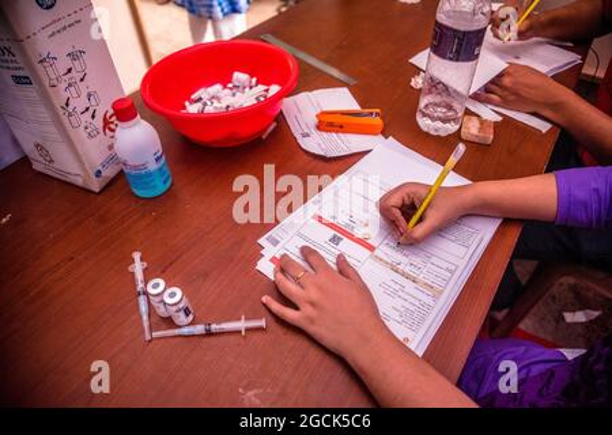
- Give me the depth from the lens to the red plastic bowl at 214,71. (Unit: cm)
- It's about 82.0 centimeters away.
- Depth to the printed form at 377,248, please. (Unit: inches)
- The printed form at 377,248 sits about 24.1 inches away.
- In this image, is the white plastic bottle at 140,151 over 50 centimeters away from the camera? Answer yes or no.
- yes
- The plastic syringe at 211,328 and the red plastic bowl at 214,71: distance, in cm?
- About 46.6 centimeters.
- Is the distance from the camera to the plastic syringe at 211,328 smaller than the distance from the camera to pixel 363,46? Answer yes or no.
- yes
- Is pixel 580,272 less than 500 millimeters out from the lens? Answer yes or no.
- no
